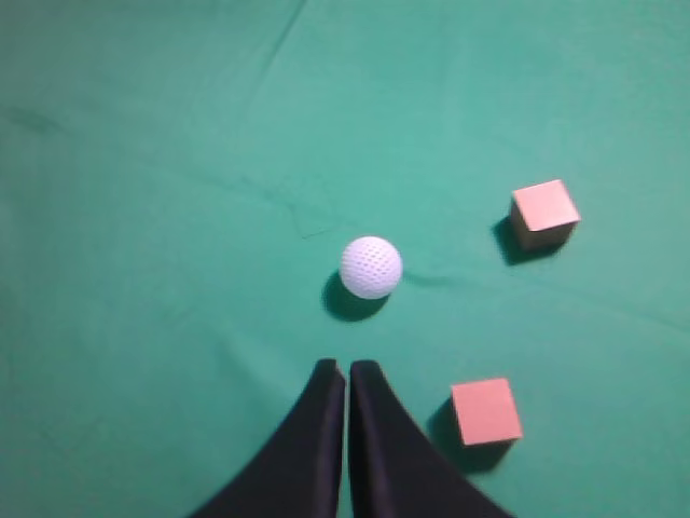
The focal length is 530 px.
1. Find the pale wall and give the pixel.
There isn't a pale wall in this view.
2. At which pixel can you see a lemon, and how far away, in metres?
I don't see any lemon in this image.
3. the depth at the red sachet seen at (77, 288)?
No red sachet in view, so I can't say.
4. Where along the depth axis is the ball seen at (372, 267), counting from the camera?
Roughly 0.326 meters.
